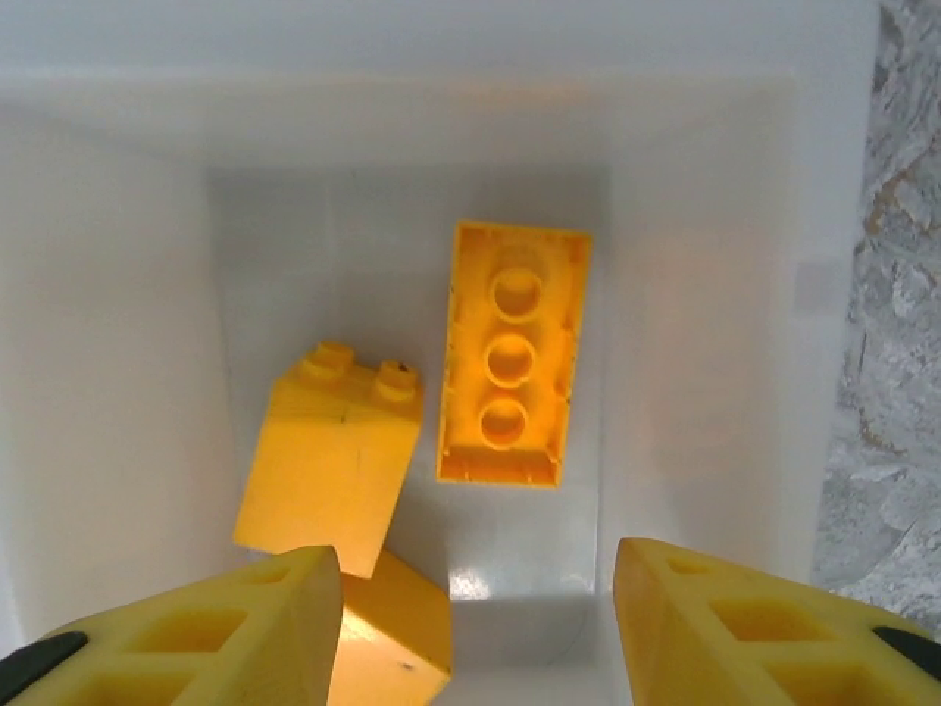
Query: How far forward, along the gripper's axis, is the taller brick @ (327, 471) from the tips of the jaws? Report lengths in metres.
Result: 0.030 metres
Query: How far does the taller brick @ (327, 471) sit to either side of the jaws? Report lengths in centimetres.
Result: 3.2 centimetres to the left
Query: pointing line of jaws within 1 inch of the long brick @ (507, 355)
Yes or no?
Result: yes
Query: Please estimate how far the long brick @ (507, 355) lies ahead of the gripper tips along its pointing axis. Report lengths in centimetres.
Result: 5.5 centimetres
